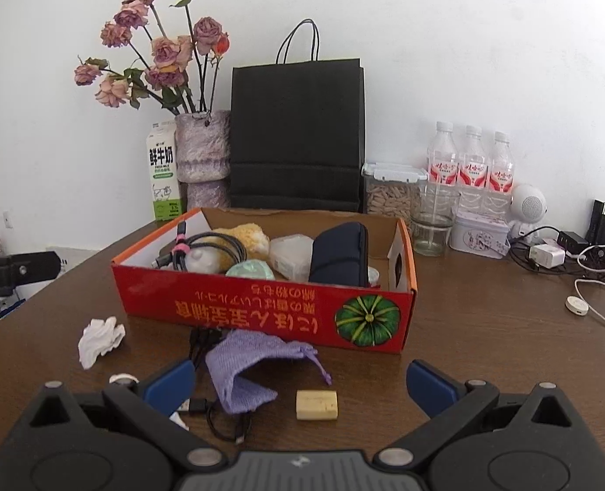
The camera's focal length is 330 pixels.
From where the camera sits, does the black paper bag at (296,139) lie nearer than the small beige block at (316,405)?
no
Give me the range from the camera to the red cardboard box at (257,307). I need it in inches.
11.9in
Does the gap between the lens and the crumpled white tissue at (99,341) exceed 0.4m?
no
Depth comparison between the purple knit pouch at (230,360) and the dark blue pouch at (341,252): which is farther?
the dark blue pouch
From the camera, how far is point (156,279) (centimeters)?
31.5cm
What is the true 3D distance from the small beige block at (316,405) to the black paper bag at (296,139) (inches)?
18.6in
